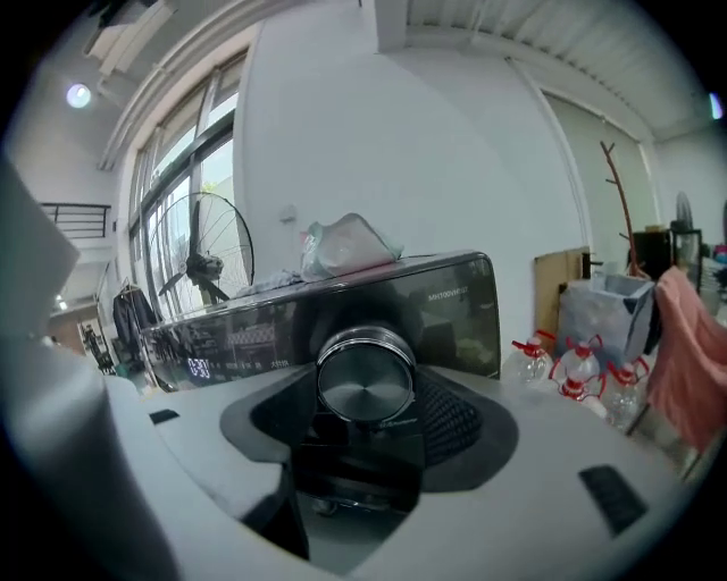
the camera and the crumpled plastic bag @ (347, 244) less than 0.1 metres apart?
No.

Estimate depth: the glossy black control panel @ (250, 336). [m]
0.124

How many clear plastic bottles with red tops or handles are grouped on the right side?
Four bottles

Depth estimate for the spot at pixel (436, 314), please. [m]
0.121

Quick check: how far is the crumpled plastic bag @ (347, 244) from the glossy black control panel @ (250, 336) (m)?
0.166

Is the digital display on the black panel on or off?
The display is on, with lit white digits.

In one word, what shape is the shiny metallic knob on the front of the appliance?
Round

